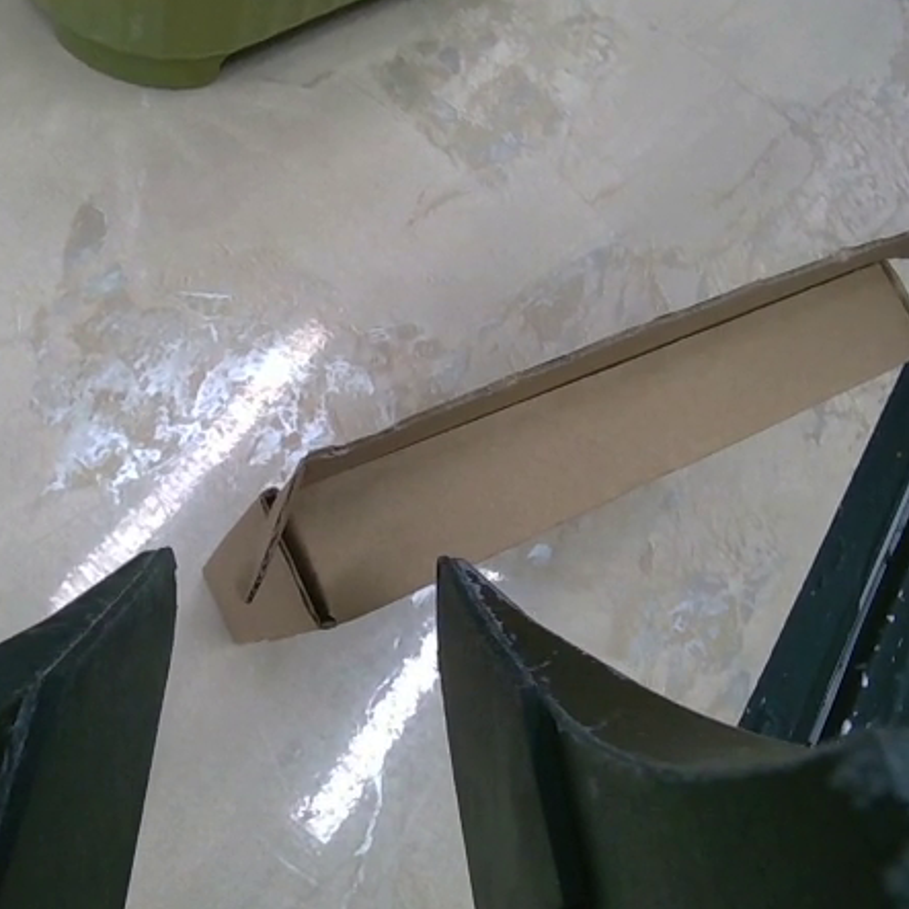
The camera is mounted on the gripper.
Right or left — which way should the gripper go to back away from the olive-green plastic bin near (154,13)?
right
To get the box near (505,462) onto the olive-green plastic bin near (154,13), is the required image direction down or up?
up
In the picture, would the box near (505,462) be moved right or left to get to the olive-green plastic bin near (154,13)?
left
If a person carried the box near (505,462) to the olive-green plastic bin near (154,13), would they be moving it farther from the camera or closer to the camera?
farther
